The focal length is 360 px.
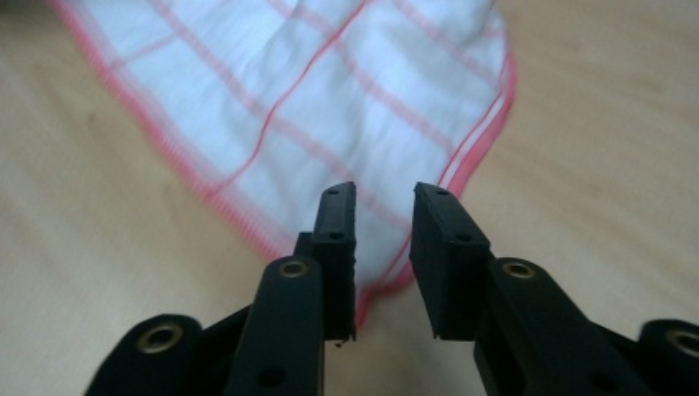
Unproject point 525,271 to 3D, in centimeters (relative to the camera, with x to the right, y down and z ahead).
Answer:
(3.5, 1.5, 7.2)

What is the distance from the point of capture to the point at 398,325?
0.14m

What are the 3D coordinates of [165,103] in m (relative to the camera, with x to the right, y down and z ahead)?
(-0.093, -0.048, 0.182)

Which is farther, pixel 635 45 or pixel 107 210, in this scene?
pixel 635 45

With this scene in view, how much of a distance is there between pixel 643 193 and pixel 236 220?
7.51 inches

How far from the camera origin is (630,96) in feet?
0.67

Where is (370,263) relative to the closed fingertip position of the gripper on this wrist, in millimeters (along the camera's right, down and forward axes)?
(0, 20, 33)

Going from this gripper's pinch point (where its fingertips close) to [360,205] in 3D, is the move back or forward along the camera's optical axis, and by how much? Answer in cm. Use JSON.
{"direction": "forward", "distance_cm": 4.6}

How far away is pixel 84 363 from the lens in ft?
0.40

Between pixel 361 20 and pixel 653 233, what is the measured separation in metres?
0.19

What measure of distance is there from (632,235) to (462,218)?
4.95 inches

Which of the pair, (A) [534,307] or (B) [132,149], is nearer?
(A) [534,307]

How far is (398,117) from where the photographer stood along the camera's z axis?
7.18 inches

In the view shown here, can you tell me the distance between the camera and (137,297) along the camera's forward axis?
13.4 cm

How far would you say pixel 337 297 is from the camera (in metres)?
0.08

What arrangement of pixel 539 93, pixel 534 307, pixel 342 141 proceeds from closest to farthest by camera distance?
1. pixel 534 307
2. pixel 342 141
3. pixel 539 93

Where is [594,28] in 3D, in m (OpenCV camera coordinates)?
(0.162, -0.111, 0.234)

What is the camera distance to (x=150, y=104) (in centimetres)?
18.1

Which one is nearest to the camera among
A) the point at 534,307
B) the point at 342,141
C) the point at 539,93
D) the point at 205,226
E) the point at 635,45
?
the point at 534,307

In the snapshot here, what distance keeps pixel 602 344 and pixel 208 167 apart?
0.15m

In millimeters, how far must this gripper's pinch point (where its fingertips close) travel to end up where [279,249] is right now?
53

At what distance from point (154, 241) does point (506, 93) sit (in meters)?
0.19

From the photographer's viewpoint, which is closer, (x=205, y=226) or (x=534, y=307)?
(x=534, y=307)

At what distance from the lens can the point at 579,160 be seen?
179 mm

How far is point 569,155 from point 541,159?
16mm

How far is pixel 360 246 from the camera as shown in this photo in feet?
0.48

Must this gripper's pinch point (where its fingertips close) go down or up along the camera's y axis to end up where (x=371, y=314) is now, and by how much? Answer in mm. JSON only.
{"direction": "down", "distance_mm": 38}
